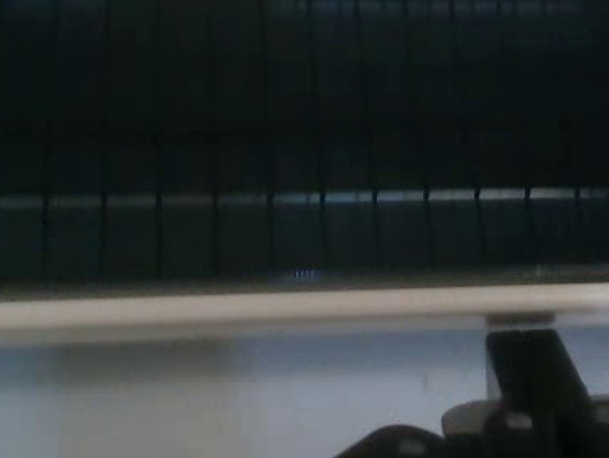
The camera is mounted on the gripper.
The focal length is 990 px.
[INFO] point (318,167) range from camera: 48 cm
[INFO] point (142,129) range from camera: 47 cm
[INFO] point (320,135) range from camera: 48 cm
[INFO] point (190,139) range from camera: 47 cm
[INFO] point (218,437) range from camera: 44 cm
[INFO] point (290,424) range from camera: 44 cm
